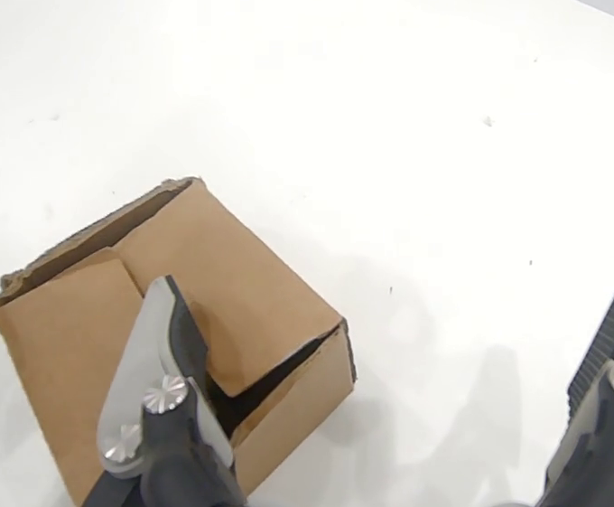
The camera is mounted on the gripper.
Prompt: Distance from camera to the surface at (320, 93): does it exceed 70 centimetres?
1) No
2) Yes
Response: 1

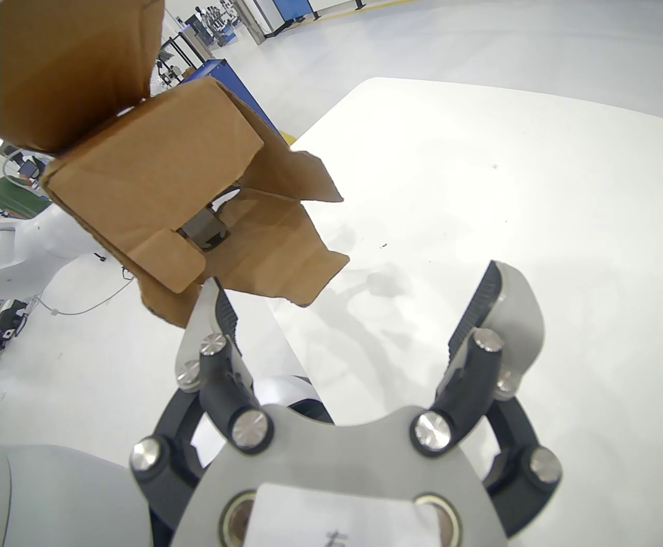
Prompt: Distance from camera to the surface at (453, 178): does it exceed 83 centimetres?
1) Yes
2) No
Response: 2

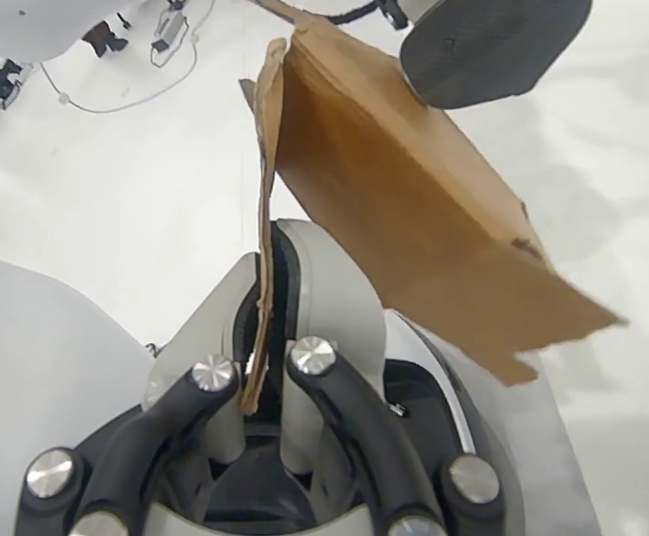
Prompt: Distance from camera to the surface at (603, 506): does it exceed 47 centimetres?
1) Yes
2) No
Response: 2

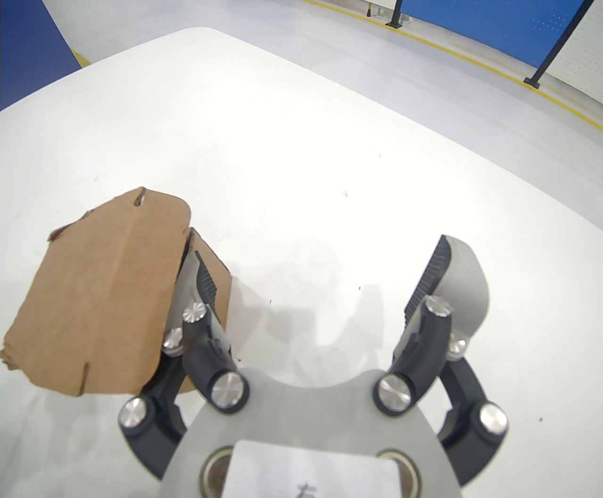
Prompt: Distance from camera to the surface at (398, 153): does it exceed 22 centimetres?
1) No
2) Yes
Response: 2

